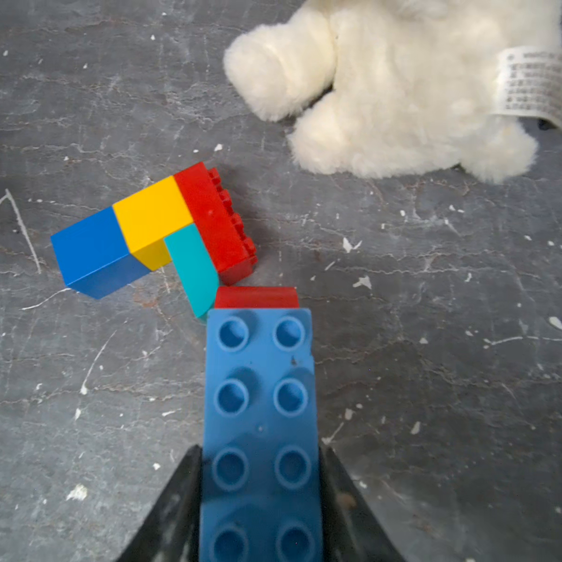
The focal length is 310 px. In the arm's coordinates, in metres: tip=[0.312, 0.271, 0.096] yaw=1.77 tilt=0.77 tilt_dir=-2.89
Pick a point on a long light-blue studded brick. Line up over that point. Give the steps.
Long light-blue studded brick: pixel (261, 510)
Spot straight below the gripper: (266, 461)
Gap right in the image ≈ 0.000 m
Gap up in the image ≈ -0.007 m
Image right, in the arm's axes = (cos(yaw), sin(yaw)) = (cos(1.77), sin(1.77)) = (-0.198, 0.980)
Image up, in the arm's axes = (-sin(yaw), cos(yaw)) = (-0.980, -0.198)
Move = gap right × image right + gap up × image up = 0.000 × (-0.198, 0.980) + (-0.007) × (-0.980, -0.198) = (0.007, 0.001) m
Target = tip + move = (0.312, 0.271) + (0.007, 0.001) = (0.319, 0.272) m
Distance to move = √(0.007² + 0.001²) = 0.007 m
Lined up to begin with (within 0.02 m)? 0.007 < 0.02, so yes
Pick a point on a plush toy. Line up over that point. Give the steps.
Plush toy: pixel (404, 57)
Spot straight below the gripper: (266, 461)
Gap right in the image ≈ 0.057 m
Gap up in the image ≈ 0.147 m
Image right, in the arm's axes = (cos(yaw), sin(yaw)) = (cos(1.77), sin(1.77)) = (-0.198, 0.980)
Image up, in the arm's axes = (-sin(yaw), cos(yaw)) = (-0.980, -0.198)
Move = gap right × image right + gap up × image up = 0.057 × (-0.198, 0.980) + 0.147 × (-0.980, -0.198) = (-0.155, 0.027) m
Target = tip + move = (0.312, 0.271) + (-0.155, 0.027) = (0.157, 0.298) m
Distance to move = √((-0.155)² + 0.027²) = 0.157 m
Lined up to begin with (within 0.02 m)? 0.157 ≥ 0.02, so no
